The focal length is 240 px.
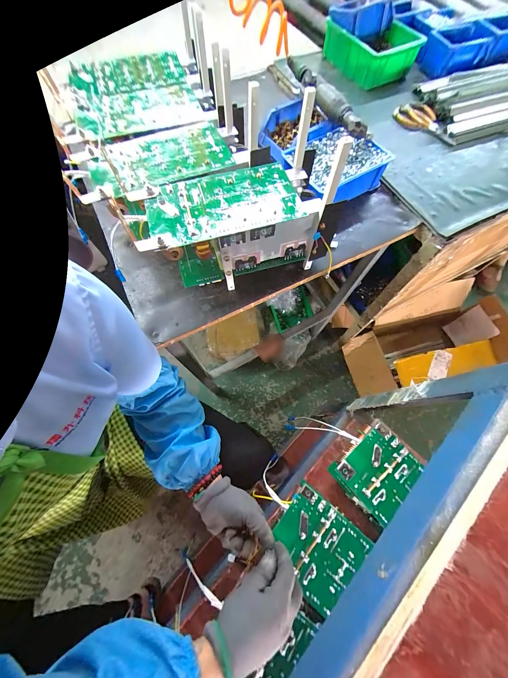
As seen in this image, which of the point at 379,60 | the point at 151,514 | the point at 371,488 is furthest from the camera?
the point at 151,514

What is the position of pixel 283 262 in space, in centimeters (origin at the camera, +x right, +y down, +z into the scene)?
(5.5, -13.9, 43.1)

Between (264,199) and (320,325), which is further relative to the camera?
(320,325)

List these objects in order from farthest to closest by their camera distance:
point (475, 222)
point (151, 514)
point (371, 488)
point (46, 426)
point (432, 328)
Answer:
point (432, 328)
point (151, 514)
point (475, 222)
point (371, 488)
point (46, 426)

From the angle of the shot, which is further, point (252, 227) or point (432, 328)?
point (432, 328)

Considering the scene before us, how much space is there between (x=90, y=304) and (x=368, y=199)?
24.07 inches

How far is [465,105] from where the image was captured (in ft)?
1.909

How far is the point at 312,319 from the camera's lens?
950 millimetres

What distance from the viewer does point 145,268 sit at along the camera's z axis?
46.3 centimetres

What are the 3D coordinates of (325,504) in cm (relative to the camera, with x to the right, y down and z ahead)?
(11.9, 27.6, 39.3)

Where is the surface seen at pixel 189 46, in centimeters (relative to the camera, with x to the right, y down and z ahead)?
(-14.4, -65.4, 52.7)

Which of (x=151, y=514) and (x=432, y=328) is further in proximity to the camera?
(x=432, y=328)

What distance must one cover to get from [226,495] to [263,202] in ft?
1.502

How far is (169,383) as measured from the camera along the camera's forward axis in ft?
1.331

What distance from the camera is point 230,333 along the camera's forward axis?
3.413ft

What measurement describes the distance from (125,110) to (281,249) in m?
0.382

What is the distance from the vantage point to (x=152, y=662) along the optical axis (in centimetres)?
24.5

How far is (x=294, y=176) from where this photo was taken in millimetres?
400

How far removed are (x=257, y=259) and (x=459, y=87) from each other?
0.765 meters

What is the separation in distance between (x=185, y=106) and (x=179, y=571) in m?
1.280

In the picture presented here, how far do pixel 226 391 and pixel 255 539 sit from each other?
759 millimetres

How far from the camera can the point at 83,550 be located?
908 millimetres

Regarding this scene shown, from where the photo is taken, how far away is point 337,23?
658 millimetres
